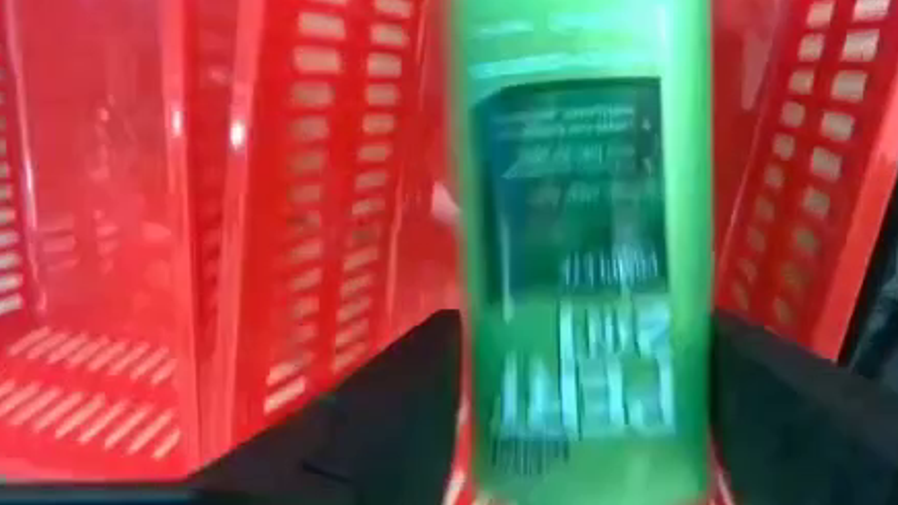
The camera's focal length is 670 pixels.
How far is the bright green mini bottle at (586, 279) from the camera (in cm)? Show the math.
Real span: about 3.5 cm
Opposite edges: (464, 279), (711, 279)
Span in the image = 711 - 464 = 247 px
Depth = focal length * real span / span in the image = 670 * 3.5 / 247 = 9.5 cm
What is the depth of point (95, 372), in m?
0.190
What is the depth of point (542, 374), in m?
0.089
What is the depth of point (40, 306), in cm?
21.1
